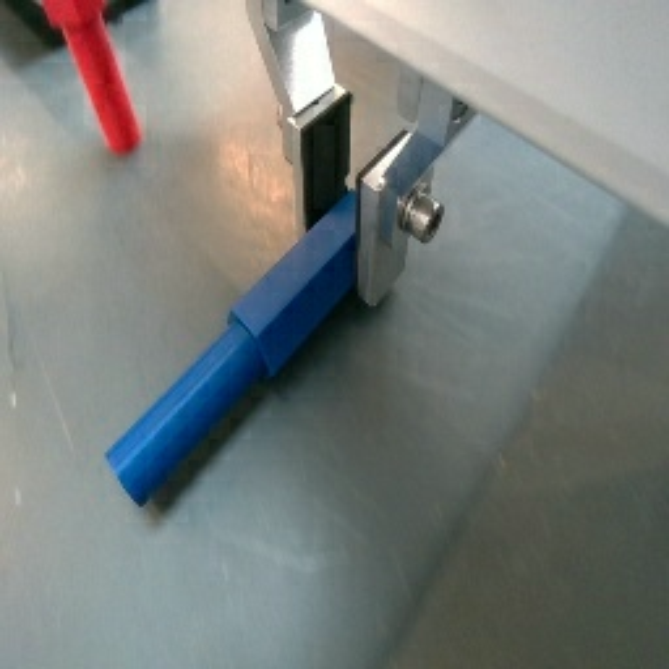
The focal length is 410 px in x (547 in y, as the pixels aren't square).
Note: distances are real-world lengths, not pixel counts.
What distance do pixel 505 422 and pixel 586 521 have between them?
0.141ft

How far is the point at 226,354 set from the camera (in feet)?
0.435

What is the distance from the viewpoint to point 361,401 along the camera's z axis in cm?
13.3

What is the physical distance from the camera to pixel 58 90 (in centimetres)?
21.1

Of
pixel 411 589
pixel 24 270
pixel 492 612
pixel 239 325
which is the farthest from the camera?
pixel 24 270

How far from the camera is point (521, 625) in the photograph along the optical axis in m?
0.082

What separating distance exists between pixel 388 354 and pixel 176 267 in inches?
3.35

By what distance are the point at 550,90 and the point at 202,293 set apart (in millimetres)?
123

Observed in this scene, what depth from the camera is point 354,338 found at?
0.471 ft

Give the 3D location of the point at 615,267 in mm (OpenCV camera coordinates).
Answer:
(100, -17, 140)

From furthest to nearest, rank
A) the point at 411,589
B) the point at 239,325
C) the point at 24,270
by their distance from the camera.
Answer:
the point at 24,270 → the point at 239,325 → the point at 411,589

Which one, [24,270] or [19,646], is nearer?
[19,646]

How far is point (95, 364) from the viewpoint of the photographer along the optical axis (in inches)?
5.49

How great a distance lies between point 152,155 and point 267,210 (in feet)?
0.205

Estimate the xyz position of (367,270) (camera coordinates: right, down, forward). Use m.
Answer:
(0.014, -0.016, 0.140)

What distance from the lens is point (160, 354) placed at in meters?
0.141

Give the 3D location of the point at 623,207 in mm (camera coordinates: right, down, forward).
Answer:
(126, -40, 171)

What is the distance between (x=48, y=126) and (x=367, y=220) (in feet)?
0.564

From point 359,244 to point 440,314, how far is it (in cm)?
3.7

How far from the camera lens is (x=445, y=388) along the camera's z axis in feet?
0.442

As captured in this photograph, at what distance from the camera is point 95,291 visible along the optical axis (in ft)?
0.503

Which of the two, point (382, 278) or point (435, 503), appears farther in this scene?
point (382, 278)
